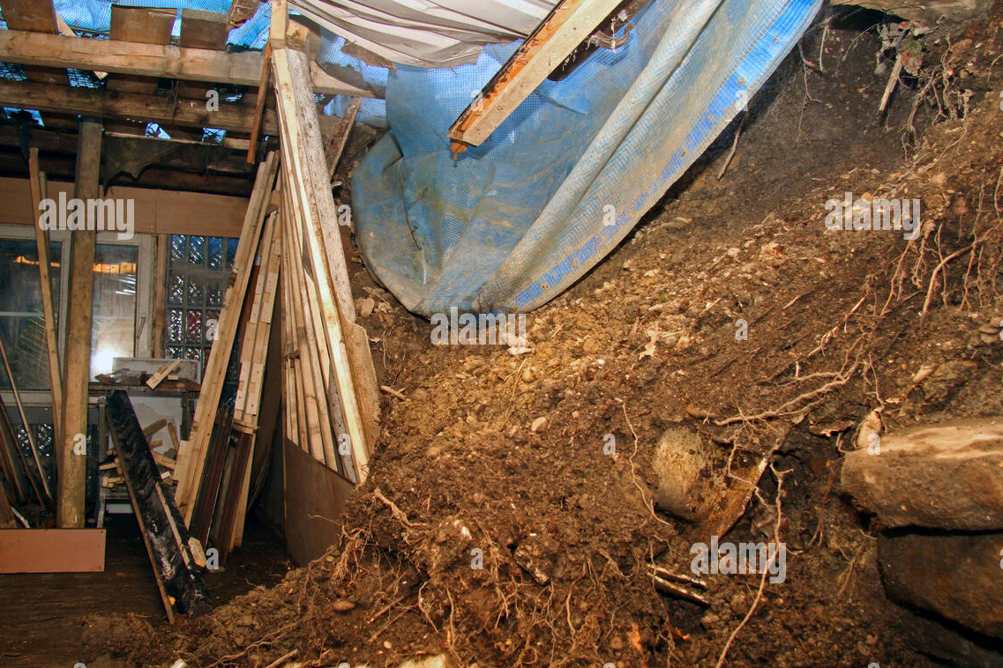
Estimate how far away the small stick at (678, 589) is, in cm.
199.8
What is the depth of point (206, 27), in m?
3.729
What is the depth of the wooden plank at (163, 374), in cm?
526.6
